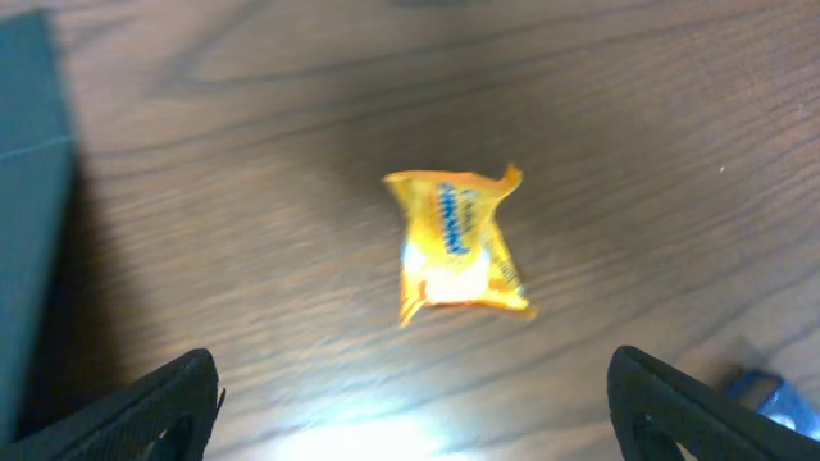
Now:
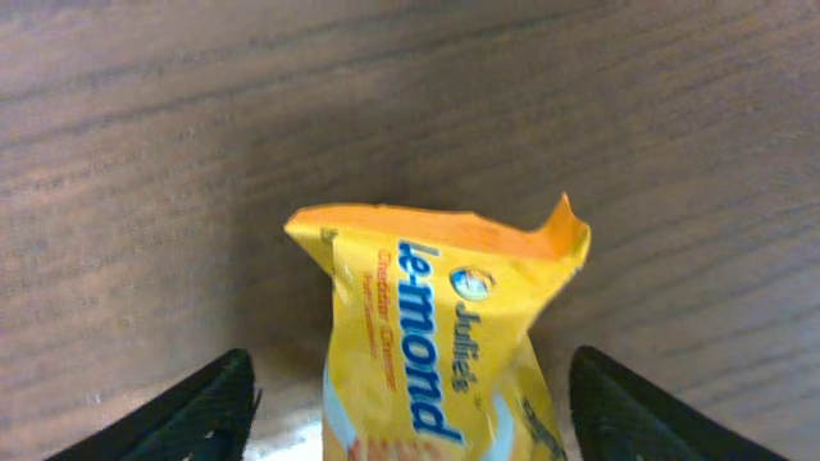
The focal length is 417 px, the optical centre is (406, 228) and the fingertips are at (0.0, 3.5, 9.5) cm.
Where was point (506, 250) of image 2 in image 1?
[485, 185]
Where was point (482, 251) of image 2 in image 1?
[475, 185]
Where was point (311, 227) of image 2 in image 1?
[399, 177]
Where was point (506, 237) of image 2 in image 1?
[485, 181]
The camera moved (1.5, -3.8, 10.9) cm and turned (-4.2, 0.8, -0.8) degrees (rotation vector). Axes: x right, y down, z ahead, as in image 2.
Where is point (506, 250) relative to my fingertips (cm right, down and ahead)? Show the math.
Same point in image 1: (485, 185)
Lens distortion: small
Without the rotation = (485, 185) rotated by (4.2, -0.8, 0.8) degrees = (481, 155)
Shift in y = 155 − 250 = -95 px
Pixels from centre = 155 − 228 = -73 px
Depth = (focal length × move down − pixels from centre × move ahead) / shift = (417 × (-3.8) − (-73) × 10.9) / (-95) = (-1584.6 − (-795.7)) / (-95) = -788.9 / (-95) = 8.3 cm
Right of the camera = (x − centre x) × depth / focal length = (506 − 406) × 8.3 / 417 = 2.0 cm
Down from the camera = (y − centre y) × depth / focal length = (250 − 228) × 8.3 / 417 = 0.4 cm
Offset = (right, down, depth) − fingertips = (2.0, 0.4, 8.3) − (0.0, 3.5, 9.5) = (2.0, -3.1, -1.2) cm
Between the fingers? no
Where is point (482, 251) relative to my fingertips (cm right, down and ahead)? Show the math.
Same point in image 1: (475, 185)
Lens distortion: small
Without the rotation = (475, 185) rotated by (4.2, -0.8, 0.8) degrees = (471, 155)
Shift in y = 155 − 251 = -96 px
Pixels from centre = 155 − 228 = -73 px
Depth = (focal length × move down − pixels from centre × move ahead) / shift = (417 × (-3.8) − (-73) × 10.9) / (-96) = (-1584.6 − (-795.7)) / (-96) = -788.9 / (-96) = 8.2 cm
Right of the camera = (x − centre x) × depth / focal length = (482 − 406) × 8.2 / 417 = 1.5 cm
Down from the camera = (y − centre y) × depth / focal length = (251 − 228) × 8.2 / 417 = 0.5 cm
Offset = (right, down, depth) − fingertips = (1.5, 0.5, 8.2) − (0.0, 3.5, 9.5) = (1.5, -3.0, -1.3) cm
Between the fingers? no
